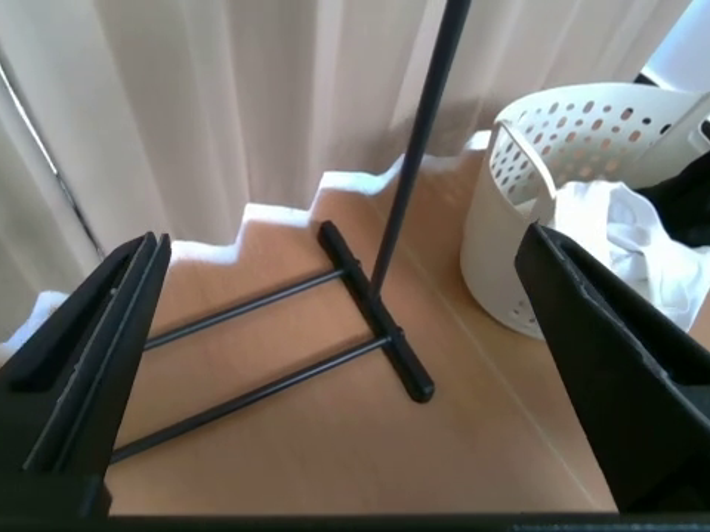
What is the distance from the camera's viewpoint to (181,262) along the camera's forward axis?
0.967 m

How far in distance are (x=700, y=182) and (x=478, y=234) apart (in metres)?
0.318

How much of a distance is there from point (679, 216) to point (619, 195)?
11.4 cm

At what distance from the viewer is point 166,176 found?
0.803 m

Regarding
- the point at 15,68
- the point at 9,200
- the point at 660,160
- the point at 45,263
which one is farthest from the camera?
the point at 660,160

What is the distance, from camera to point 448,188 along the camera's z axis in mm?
1177

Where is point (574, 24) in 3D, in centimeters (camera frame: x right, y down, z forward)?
(44.6, -49.7, 103.9)

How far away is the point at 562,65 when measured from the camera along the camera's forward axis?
44.87 inches

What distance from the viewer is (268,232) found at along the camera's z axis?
3.413 feet

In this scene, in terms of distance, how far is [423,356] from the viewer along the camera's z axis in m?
0.908

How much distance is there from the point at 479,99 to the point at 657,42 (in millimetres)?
594

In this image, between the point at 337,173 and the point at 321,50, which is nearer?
the point at 321,50

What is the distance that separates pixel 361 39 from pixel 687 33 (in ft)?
3.042

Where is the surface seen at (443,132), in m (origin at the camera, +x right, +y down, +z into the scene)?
(0.192, -0.300, 1.106)

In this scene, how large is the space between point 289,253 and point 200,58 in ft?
1.477

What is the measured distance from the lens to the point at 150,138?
2.393 feet

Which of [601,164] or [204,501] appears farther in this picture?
[601,164]

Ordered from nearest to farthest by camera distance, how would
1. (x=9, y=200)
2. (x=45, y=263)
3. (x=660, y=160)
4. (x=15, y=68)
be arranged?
(x=15, y=68) → (x=9, y=200) → (x=45, y=263) → (x=660, y=160)

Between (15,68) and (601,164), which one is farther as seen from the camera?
(601,164)

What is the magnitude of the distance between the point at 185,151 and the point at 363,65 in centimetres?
35.7

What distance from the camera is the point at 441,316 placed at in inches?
37.99

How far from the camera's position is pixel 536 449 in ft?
2.730

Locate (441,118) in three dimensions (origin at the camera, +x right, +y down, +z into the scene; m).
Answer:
(0.183, -0.319, 1.069)
